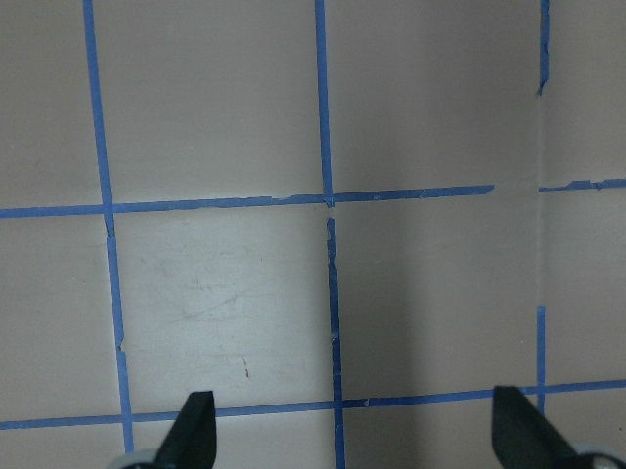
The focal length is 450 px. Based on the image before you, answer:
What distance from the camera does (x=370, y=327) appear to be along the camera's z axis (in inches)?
20.48

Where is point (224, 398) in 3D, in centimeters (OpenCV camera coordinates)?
(-10.5, 18.6, 52.0)

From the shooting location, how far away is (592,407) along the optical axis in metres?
0.544

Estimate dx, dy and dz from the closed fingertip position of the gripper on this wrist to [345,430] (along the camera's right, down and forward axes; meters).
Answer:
(0.023, 0.170, 0.372)

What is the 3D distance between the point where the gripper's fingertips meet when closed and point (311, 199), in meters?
0.355

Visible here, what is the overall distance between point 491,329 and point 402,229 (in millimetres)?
159

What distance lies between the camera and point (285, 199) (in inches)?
19.67

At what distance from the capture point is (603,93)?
505mm

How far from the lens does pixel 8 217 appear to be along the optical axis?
1.599 feet

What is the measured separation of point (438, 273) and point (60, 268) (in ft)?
1.378

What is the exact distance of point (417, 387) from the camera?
0.530 meters

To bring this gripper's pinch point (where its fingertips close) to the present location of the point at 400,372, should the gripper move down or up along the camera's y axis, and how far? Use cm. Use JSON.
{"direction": "down", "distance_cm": 10.1}

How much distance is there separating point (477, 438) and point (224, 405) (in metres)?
0.303

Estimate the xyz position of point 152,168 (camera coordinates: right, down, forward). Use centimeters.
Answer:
(-17.6, -7.3, 48.9)

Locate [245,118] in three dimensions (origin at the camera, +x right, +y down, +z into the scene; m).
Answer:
(-0.075, -0.127, 0.488)

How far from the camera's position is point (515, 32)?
0.492m

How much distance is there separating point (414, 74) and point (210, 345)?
0.375 m

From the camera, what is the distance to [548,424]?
119 mm

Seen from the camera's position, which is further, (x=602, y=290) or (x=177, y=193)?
(x=602, y=290)

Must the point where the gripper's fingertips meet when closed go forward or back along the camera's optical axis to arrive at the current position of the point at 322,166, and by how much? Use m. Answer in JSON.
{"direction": "forward", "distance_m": 0.338}

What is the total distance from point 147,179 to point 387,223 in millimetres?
268

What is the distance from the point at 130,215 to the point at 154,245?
0.135 feet

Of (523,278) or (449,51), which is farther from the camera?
(523,278)

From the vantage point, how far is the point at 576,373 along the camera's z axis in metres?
0.539

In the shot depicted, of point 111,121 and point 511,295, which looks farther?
point 511,295
